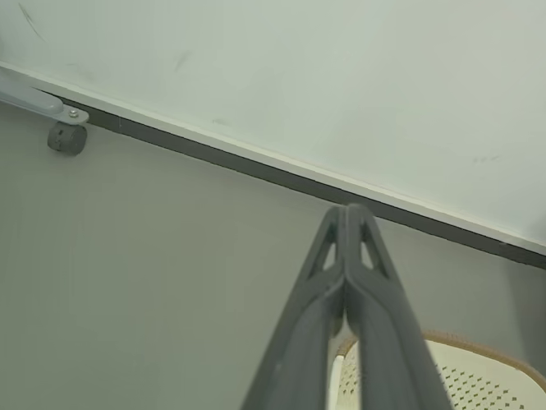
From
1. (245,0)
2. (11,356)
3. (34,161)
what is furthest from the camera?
(34,161)

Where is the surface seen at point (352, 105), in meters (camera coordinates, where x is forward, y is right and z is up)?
(0.675, 0.139, 0.174)

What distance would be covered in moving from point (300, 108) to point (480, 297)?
499 millimetres

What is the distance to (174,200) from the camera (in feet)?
2.42

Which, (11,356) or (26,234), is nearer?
(11,356)

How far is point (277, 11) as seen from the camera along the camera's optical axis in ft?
2.01

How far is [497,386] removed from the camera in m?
0.48

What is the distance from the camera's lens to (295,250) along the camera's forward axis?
71.5cm

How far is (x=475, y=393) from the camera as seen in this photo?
497 mm

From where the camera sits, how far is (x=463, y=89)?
1.998ft

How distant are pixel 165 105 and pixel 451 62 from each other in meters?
0.51

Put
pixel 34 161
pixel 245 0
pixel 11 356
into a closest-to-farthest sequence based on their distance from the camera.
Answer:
pixel 11 356
pixel 245 0
pixel 34 161

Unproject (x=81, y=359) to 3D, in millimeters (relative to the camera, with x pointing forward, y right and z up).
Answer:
(525, -231, -189)

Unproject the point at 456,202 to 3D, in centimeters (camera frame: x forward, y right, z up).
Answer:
(74.3, 36.6, 0.6)

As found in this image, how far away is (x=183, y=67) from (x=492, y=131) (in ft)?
1.79

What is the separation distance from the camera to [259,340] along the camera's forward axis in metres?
0.58

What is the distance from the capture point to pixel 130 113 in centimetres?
77.5

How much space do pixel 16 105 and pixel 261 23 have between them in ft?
1.44

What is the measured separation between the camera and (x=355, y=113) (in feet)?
2.24

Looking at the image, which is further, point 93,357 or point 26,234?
point 26,234

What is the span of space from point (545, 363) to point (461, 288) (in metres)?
0.19

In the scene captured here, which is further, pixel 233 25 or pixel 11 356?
pixel 233 25

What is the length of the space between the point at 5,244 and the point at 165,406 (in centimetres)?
32.5
